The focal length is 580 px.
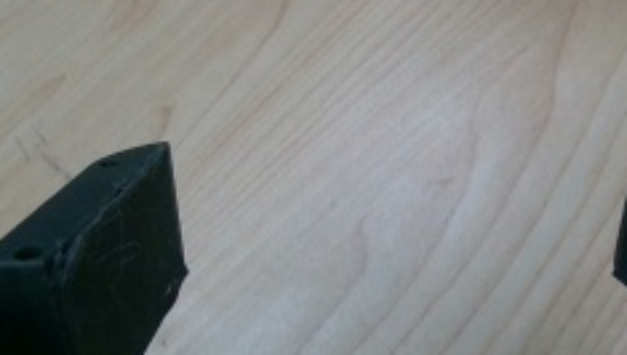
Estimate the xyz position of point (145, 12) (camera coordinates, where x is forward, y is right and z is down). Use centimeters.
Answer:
(26.7, -7.4, -7.3)

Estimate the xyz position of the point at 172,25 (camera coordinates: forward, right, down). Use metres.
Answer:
(0.257, -0.060, -0.065)

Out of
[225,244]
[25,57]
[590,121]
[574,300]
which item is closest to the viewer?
[574,300]

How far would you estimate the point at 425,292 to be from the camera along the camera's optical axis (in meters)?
0.167

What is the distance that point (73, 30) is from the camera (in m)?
0.275

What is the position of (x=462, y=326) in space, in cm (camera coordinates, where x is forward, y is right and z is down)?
(15.9, 4.2, 4.2)

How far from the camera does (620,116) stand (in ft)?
0.570

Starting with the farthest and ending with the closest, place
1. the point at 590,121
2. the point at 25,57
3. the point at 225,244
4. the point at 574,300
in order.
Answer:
1. the point at 25,57
2. the point at 225,244
3. the point at 590,121
4. the point at 574,300

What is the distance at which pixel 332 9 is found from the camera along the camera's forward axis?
233 millimetres

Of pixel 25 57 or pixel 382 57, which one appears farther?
pixel 25 57

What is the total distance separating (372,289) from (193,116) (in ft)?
0.334

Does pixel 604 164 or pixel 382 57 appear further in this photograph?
pixel 382 57

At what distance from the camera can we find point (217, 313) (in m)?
0.185

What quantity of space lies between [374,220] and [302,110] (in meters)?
0.053

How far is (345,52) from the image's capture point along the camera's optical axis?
0.722 feet

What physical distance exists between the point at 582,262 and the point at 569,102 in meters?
0.055

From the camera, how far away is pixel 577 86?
183mm

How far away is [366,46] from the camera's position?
218 millimetres

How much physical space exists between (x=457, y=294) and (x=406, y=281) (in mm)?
16

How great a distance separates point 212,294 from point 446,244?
7.7 cm

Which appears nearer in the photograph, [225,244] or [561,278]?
[561,278]

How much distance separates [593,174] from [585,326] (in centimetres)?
4.7

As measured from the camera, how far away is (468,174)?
18.0 centimetres
